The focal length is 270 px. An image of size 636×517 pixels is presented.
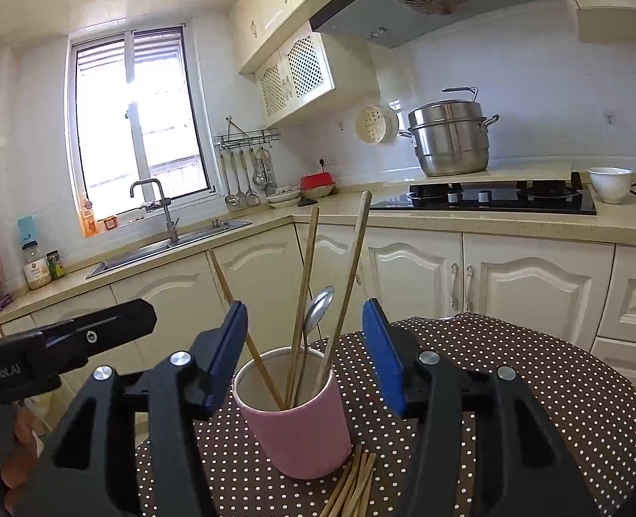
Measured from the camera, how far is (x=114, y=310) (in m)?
0.099

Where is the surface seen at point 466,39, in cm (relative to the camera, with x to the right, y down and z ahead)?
(61.3, -85.1, 71.3)

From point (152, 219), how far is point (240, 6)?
1.454 metres

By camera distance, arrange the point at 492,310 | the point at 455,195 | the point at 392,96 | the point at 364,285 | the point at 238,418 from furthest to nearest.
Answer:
1. the point at 392,96
2. the point at 364,285
3. the point at 455,195
4. the point at 492,310
5. the point at 238,418

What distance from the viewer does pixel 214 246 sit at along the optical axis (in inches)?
40.83

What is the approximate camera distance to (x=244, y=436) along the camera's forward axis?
0.811 feet

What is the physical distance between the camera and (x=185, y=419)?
0.177ft

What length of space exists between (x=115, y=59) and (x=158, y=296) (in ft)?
5.131

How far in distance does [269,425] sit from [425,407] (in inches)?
5.48

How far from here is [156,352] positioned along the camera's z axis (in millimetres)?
935

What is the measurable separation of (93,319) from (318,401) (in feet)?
0.474

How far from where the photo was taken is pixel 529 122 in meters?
0.692

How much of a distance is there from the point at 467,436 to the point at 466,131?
31.32 inches

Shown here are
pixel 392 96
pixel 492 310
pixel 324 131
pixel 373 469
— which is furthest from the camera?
pixel 324 131

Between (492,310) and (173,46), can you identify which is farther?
(173,46)

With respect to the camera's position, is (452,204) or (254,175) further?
(254,175)

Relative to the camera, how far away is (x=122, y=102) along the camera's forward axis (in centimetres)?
115.7

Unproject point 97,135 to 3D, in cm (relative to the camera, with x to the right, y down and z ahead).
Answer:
(-130.7, -70.2, 112.2)

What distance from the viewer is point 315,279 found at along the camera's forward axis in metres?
1.237

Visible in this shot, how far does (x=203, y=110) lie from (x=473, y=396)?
1794 millimetres

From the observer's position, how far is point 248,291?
45.13 inches

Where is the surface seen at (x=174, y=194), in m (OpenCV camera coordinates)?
(-0.871, -0.376, 1.489)

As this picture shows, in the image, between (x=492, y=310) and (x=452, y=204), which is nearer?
(x=492, y=310)
